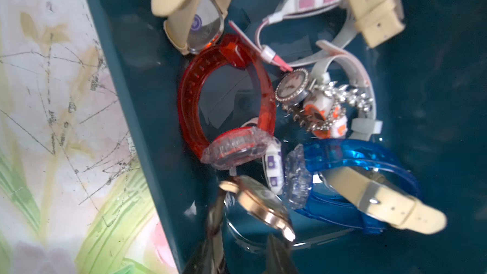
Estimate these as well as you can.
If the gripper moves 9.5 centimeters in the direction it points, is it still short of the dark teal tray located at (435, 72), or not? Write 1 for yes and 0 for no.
0
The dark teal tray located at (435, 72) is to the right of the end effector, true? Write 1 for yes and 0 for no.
1
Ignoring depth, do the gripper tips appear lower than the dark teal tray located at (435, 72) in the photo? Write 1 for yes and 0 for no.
1
